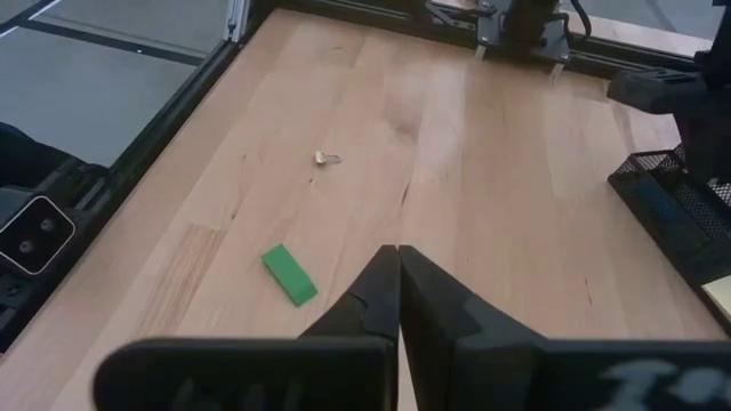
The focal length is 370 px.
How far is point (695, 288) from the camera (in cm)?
31.5
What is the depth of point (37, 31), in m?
1.718
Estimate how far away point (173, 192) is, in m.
0.322
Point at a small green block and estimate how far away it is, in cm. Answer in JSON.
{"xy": [292, 279], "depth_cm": 28.0}
